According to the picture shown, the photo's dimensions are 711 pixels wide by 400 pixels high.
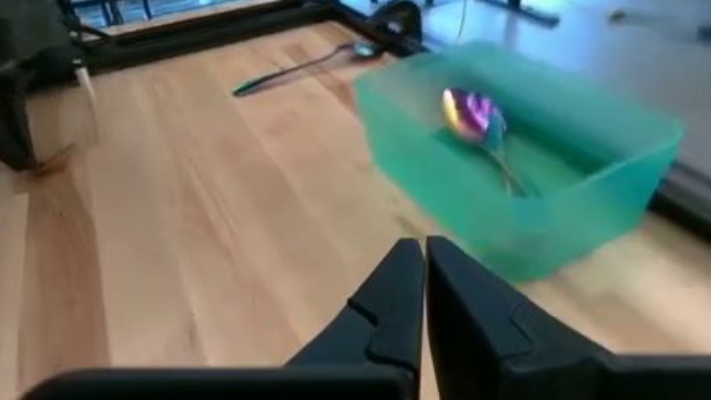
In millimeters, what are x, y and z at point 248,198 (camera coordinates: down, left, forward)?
(-1, 77, 375)

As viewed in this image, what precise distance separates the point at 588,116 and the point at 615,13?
3243mm

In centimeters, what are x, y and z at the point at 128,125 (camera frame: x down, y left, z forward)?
(-6.9, 21.1, 48.2)

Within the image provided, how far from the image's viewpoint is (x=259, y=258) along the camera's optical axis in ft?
1.065

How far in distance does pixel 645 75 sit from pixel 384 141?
8.121ft

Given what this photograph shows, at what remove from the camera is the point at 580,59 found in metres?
2.547

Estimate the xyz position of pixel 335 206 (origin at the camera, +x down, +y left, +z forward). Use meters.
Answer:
(0.004, 0.013, 0.359)

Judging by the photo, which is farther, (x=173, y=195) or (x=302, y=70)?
(x=302, y=70)

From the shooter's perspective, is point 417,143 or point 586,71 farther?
point 586,71

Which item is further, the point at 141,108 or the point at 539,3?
the point at 539,3

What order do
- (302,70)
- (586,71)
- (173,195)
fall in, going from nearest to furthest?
(173,195), (302,70), (586,71)

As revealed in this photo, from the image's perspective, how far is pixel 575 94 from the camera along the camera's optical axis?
1.125 ft

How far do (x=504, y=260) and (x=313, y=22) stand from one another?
0.500 metres

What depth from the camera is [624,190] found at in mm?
273

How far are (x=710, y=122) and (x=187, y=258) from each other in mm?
2279

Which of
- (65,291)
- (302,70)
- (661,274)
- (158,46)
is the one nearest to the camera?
(661,274)

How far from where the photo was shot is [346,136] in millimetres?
434

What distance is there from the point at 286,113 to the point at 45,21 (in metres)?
0.199

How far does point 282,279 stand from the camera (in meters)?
0.308

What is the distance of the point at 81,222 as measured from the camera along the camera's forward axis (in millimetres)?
368

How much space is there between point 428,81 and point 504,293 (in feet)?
1.137

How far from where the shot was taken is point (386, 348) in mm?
62

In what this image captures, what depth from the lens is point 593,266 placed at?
0.955 feet
